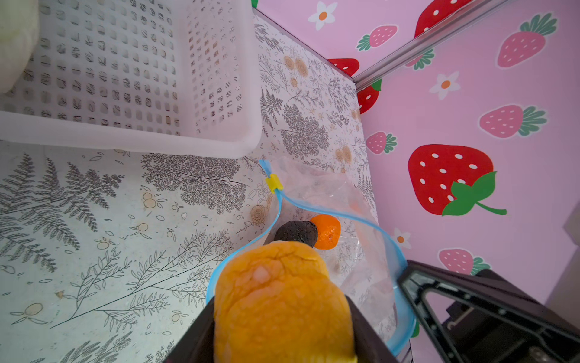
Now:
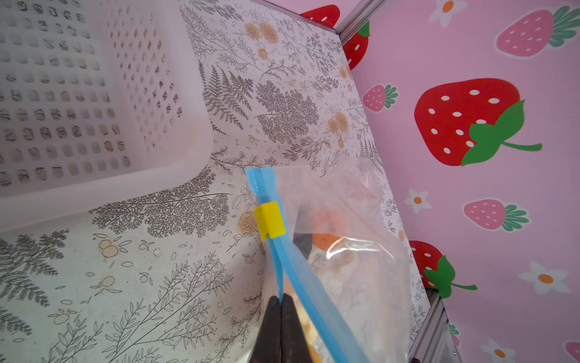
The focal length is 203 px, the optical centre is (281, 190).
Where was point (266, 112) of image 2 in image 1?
[288, 129]
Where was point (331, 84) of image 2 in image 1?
[343, 121]
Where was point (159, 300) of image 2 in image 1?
[177, 256]
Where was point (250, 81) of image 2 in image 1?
[280, 100]
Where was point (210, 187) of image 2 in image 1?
[234, 175]
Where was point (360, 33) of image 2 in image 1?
[372, 86]
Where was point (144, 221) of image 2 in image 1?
[180, 187]
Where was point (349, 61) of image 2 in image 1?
[360, 106]
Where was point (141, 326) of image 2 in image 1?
[159, 273]
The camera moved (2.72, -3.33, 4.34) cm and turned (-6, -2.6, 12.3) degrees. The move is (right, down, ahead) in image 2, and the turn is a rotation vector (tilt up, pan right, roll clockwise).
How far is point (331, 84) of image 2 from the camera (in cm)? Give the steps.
Same point in image 1: (343, 121)
Lens distortion: small, but non-square pixels can throw off triangulation
Depth by eye ≈ 46.8 cm
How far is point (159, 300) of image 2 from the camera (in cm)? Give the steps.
Same point in image 1: (177, 256)
Lens distortion: small, but non-square pixels can throw off triangulation
Depth by eye ≈ 19.8 cm
